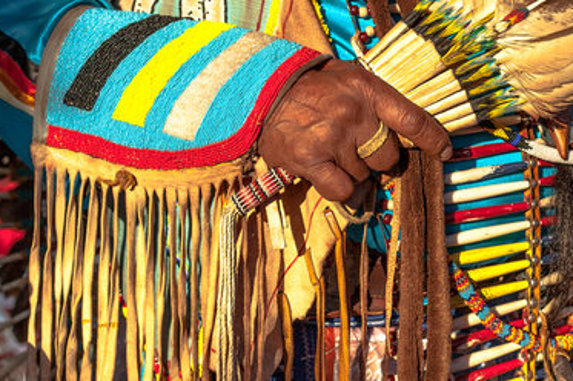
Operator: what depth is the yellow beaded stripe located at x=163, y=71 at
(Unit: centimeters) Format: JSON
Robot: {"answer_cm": 77.7}
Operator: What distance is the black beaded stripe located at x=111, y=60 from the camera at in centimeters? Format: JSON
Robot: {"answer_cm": 78.3}
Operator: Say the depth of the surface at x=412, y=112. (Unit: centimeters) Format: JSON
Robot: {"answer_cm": 77.9}
